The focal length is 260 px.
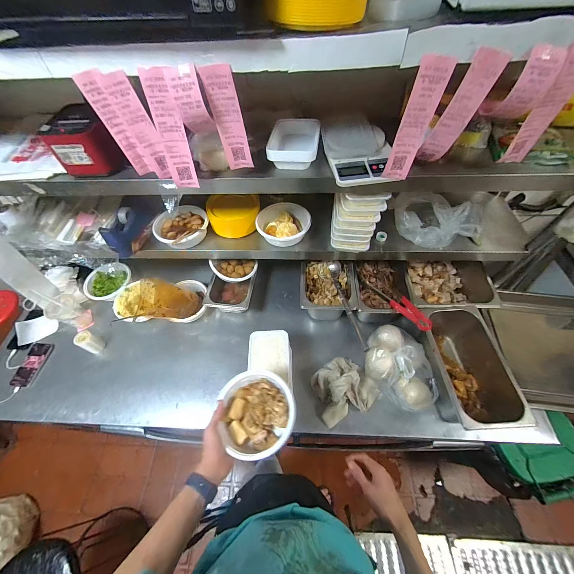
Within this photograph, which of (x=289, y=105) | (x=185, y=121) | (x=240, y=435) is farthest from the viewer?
(x=289, y=105)

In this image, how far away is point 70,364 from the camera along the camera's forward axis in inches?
34.16

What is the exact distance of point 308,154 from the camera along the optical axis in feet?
1.923

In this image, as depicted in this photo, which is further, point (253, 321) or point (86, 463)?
point (86, 463)

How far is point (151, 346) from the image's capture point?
905 millimetres

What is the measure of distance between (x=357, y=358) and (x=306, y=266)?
0.354 meters

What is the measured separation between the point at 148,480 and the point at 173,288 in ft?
3.667

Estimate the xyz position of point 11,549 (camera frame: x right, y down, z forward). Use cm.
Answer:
(-112.8, 107.4, 105.3)

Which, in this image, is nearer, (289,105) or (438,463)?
(289,105)

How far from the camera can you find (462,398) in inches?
28.85

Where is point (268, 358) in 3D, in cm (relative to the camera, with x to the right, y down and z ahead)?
(-5.0, 19.4, 69.6)

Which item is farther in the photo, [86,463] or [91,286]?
[86,463]

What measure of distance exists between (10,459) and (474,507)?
239.2 cm

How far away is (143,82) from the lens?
0.450m

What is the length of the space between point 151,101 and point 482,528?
2.072 metres

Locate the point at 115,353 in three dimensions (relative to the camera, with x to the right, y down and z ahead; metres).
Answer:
(-0.597, 0.230, 0.894)

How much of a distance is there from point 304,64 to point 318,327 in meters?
0.720

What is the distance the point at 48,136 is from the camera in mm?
563

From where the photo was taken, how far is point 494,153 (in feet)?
1.956

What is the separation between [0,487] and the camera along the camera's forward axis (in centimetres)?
131.4

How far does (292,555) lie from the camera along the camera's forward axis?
0.307 meters

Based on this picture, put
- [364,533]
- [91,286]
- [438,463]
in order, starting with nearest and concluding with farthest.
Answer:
[91,286] → [364,533] → [438,463]

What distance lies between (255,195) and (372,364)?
2.072ft
